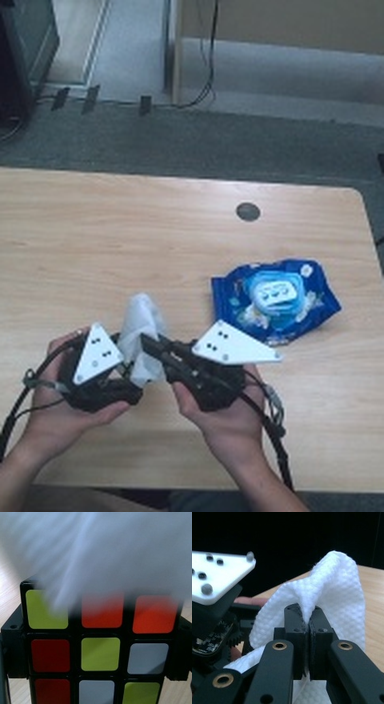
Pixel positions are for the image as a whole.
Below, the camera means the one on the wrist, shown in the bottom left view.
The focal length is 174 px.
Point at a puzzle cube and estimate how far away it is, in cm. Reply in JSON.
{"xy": [99, 647], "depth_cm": 7.2}
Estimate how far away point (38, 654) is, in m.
0.07
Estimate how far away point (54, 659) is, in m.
0.07
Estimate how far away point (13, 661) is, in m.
0.07
